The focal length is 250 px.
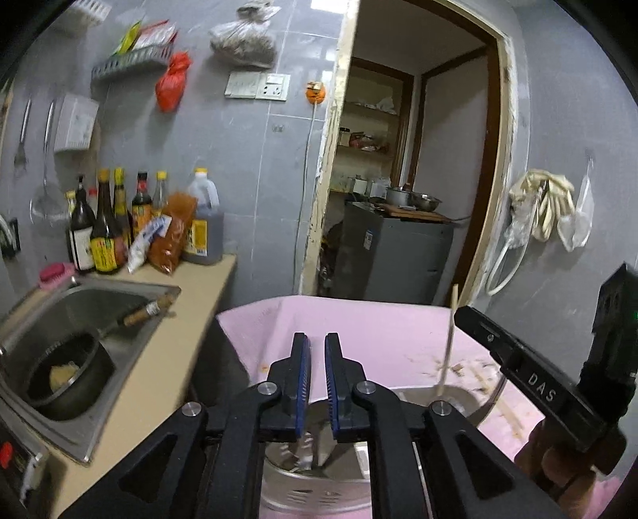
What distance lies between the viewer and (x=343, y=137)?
5.790ft

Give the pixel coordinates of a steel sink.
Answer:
(80, 319)

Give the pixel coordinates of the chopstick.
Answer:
[449, 339]

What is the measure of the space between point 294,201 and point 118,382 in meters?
0.607

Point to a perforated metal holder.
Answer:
(311, 491)

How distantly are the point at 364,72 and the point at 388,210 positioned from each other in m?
1.412

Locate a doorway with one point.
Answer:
(399, 180)

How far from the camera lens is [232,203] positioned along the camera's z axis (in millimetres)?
647

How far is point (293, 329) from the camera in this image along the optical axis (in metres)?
0.396

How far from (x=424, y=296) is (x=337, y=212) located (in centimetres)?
104.3

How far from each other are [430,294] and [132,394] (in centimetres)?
146.8

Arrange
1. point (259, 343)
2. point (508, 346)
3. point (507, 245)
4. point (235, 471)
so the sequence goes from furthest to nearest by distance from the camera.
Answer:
point (507, 245) → point (259, 343) → point (508, 346) → point (235, 471)

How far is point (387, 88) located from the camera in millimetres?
1626

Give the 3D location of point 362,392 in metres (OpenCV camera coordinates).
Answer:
(0.016, 0.038, 0.074)

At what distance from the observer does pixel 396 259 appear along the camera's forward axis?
1201 mm

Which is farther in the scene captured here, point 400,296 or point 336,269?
point 336,269

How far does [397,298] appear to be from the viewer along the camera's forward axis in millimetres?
1318

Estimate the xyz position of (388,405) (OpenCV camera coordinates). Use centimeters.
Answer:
(2.3, 4.0, 6.7)

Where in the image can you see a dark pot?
[68,375]

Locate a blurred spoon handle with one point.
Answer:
(305, 459)

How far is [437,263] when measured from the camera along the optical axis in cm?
127.6

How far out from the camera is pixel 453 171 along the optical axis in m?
1.233

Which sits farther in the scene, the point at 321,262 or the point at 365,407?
the point at 321,262
